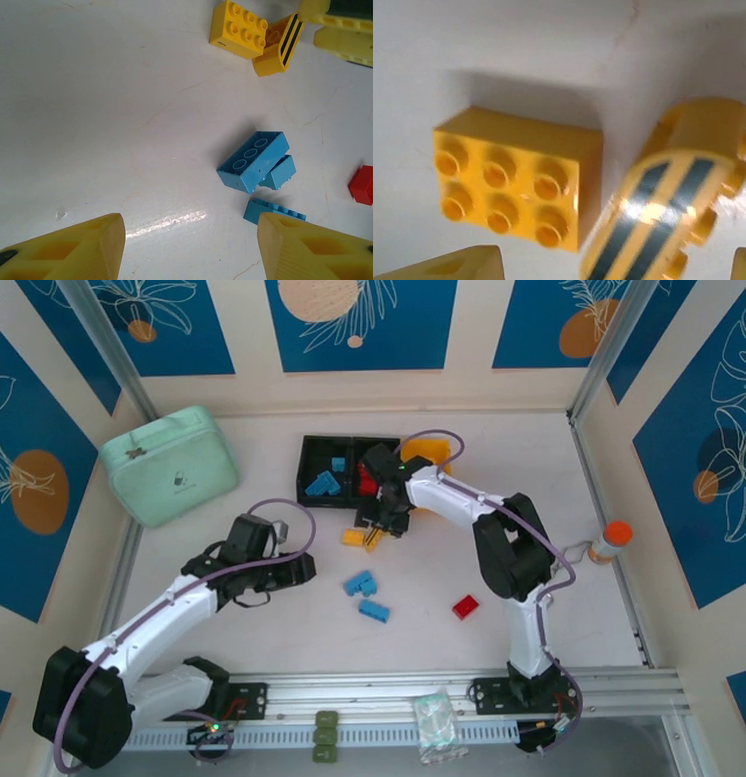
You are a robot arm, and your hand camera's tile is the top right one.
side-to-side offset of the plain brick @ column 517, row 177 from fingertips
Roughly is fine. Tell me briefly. Probably 29 mm left.
